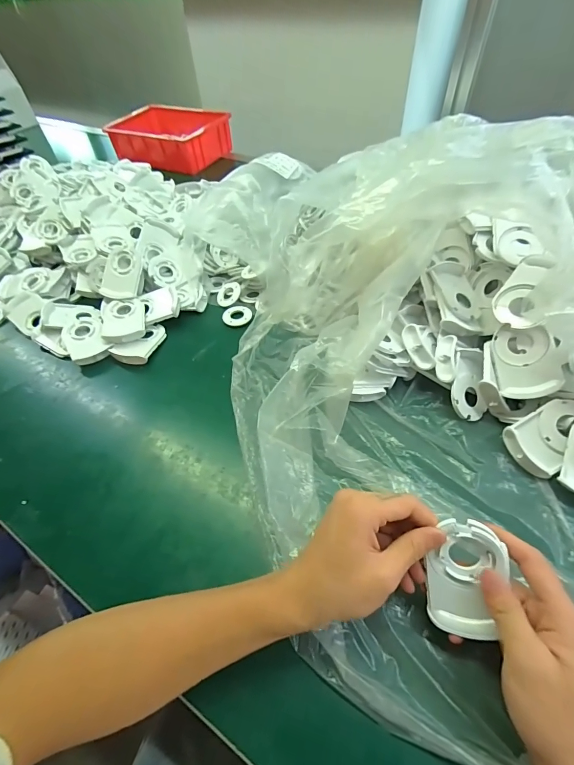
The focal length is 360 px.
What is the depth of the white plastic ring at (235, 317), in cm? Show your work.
Edge pixels: (222, 316), (252, 316)
True size ≈ 4.7 cm
Apparent size = 252 − 222 = 30 px
Distance = focal length × true size / apparent size = 360 × 4.7 / 30 = 56.4 cm
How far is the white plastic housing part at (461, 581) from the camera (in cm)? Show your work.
Edge pixels: (469, 519), (469, 639)
True size ≈ 9.1 cm
Apparent size = 639 − 519 = 120 px
Distance = focal length × true size / apparent size = 360 × 9.1 / 120 = 27.3 cm
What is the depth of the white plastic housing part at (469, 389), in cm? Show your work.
Edge pixels: (464, 349), (470, 421)
True size ≈ 8.3 cm
Apparent size = √((470 − 464)² + (421 − 349)²) = 72 px
Distance = focal length × true size / apparent size = 360 × 8.3 / 72 = 41.5 cm
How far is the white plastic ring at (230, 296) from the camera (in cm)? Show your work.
Edge pixels: (227, 282), (227, 307)
True size ≈ 4.1 cm
Apparent size = 307 − 282 = 25 px
Distance = focal length × true size / apparent size = 360 × 4.1 / 25 = 59.0 cm
